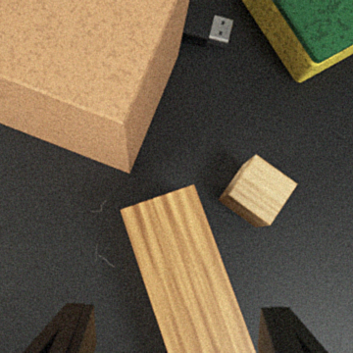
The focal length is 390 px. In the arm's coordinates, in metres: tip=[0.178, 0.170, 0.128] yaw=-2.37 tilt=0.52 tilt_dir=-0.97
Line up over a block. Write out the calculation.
Block: pixel (185, 276)
Going straight down, the gripper lands at: (161, 295)
Gap right in the picture: about 0.010 m
Gap up in the picture: about 0.007 m
Picture right, in the arm's axes = (cos(yaw), sin(yaw)) = (cos(-2.37), sin(-2.37)) = (-0.717, -0.697)
Picture up, in the arm's axes = (-sin(yaw), cos(yaw)) = (0.697, -0.717)
Move = gap right * picture right + gap up * picture up = 0.010 * (-0.717, -0.697) + 0.007 * (0.697, -0.717) = (-0.002, -0.012) m
Target = tip + move = (0.178, 0.170) + (-0.002, -0.012) = (0.176, 0.158) m
Length of the move = sqrt((-0.002)^2 + (-0.012)^2) = 0.012 m
Already lined up (within 0.02 m)? 0.012 < 0.02, so yes
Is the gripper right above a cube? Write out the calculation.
Cube: pixel (258, 192)
Going straight down, the gripper lands at: (161, 295)
Gap right in the picture: about 0.046 m
Gap up in the picture: about 0.046 m
Picture right, in the arm's axes = (cos(yaw), sin(yaw)) = (cos(-2.37), sin(-2.37)) = (-0.717, -0.697)
Picture up, in the arm's axes = (-sin(yaw), cos(yaw)) = (0.697, -0.717)
Move = gap right * picture right + gap up * picture up = 0.046 * (-0.717, -0.697) + 0.046 * (0.697, -0.717) = (-0.001, -0.065) m
Target = tip + move = (0.178, 0.170) + (-0.001, -0.065) = (0.177, 0.105) m
Length of the move = sqrt((-0.001)^2 + (-0.065)^2) = 0.065 m
Lined up (within 0.02 m)? 0.065 >= 0.02, so no
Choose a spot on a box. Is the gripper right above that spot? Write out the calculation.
Box: pixel (57, 65)
Going straight down, the gripper lands at: (161, 295)
Gap right in the picture: about -0.038 m
Gap up in the picture: about 0.077 m
Picture right, in the arm's axes = (cos(yaw), sin(yaw)) = (cos(-2.37), sin(-2.37)) = (-0.717, -0.697)
Picture up, in the arm's axes = (-sin(yaw), cos(yaw)) = (0.697, -0.717)
Move = gap right * picture right + gap up * picture up = -0.038 * (-0.717, -0.697) + 0.077 * (0.697, -0.717) = (0.081, -0.029) m
Target = tip + move = (0.178, 0.170) + (0.081, -0.029) = (0.259, 0.141) m
Length of the move = sqrt(0.081^2 + (-0.029)^2) = 0.086 m
Lined up (within 0.02 m)? 0.086 >= 0.02, so no
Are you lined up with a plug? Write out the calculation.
Plug: pixel (205, 26)
Going straight down, the gripper lands at: (161, 295)
Gap right in the picture: about 0.024 m
Gap up in the picture: about 0.140 m
Picture right, in the arm's axes = (cos(yaw), sin(yaw)) = (cos(-2.37), sin(-2.37)) = (-0.717, -0.697)
Picture up, in the arm's axes = (-sin(yaw), cos(yaw)) = (0.697, -0.717)
Move = gap right * picture right + gap up * picture up = 0.024 * (-0.717, -0.697) + 0.140 * (0.697, -0.717) = (0.080, -0.117) m
Target = tip + move = (0.178, 0.170) + (0.080, -0.117) = (0.258, 0.053) m
Length of the move = sqrt(0.080^2 + (-0.117)^2) = 0.142 m
Lined up (within 0.02 m)? 0.142 >= 0.02, so no
